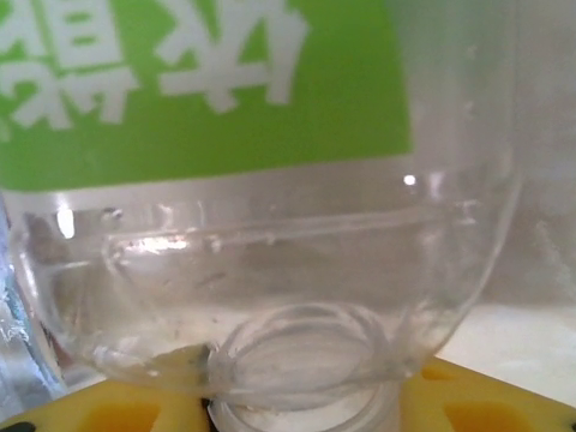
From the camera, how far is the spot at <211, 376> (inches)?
Approximately 2.9 inches.
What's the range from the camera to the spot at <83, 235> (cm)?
Around 7.1 centimeters.
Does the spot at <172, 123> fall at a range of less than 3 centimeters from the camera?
No.
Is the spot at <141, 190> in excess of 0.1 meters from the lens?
No.
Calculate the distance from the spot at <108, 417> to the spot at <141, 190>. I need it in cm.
I get 3.4 centimeters.
